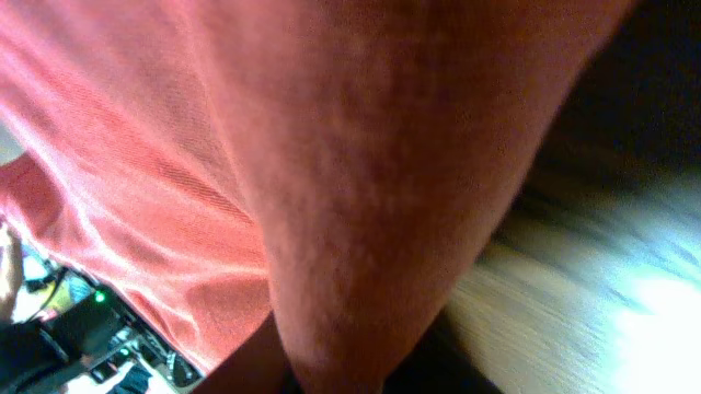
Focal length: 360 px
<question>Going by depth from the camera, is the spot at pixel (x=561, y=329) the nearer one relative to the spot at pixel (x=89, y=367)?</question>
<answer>yes</answer>
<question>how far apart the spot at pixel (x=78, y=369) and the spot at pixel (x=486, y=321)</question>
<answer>49.8 cm</answer>
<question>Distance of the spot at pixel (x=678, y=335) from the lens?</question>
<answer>Roughly 6.1 cm from the viewpoint.</answer>
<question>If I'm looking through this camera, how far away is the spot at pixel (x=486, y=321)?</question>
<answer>Estimated at 9.0 cm.</answer>
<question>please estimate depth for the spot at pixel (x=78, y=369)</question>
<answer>The spot at pixel (x=78, y=369) sits about 40.6 cm away.</answer>
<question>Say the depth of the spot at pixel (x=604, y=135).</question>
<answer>Close to 5.2 cm.</answer>
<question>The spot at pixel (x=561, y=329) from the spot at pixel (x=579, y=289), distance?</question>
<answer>Best guess: 1.4 cm.</answer>
